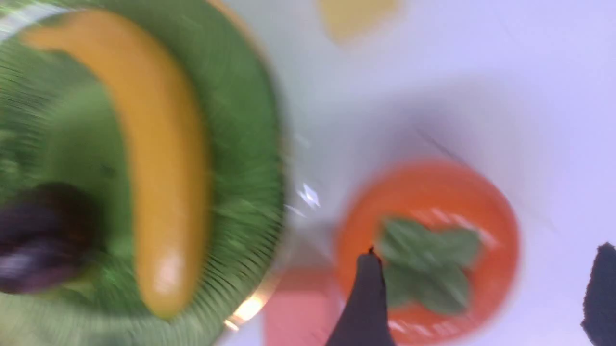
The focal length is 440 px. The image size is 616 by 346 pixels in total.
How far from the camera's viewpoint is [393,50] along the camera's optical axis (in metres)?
0.220

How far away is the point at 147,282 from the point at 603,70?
0.243 metres

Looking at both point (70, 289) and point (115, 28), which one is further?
point (70, 289)

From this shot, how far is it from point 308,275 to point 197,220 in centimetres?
6.3

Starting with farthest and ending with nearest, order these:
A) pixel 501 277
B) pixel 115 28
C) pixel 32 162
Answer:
pixel 32 162, pixel 115 28, pixel 501 277

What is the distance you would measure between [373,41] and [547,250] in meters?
0.135

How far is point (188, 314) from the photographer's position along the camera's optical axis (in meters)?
0.247

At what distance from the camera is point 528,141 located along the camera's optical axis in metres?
0.211

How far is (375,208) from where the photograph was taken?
0.590 feet

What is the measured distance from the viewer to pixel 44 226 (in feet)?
0.741

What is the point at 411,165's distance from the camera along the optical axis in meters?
0.182

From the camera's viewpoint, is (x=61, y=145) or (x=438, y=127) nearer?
(x=438, y=127)

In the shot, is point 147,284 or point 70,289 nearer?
point 147,284

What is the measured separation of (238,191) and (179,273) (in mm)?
52

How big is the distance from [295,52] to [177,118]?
0.232ft

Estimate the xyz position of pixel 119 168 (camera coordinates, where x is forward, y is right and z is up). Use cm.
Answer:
(26.1, -11.8, 0.7)

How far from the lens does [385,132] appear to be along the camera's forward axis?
225 mm

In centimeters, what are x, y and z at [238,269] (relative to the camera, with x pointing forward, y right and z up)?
(23.5, -4.2, -4.8)

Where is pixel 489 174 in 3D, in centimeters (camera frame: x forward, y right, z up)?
(21.7, 8.5, 0.3)

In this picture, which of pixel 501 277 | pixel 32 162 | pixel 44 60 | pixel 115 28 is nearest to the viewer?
pixel 501 277

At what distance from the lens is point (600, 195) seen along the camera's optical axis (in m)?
0.207

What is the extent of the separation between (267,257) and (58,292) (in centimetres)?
14.7

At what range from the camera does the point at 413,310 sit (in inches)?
6.75
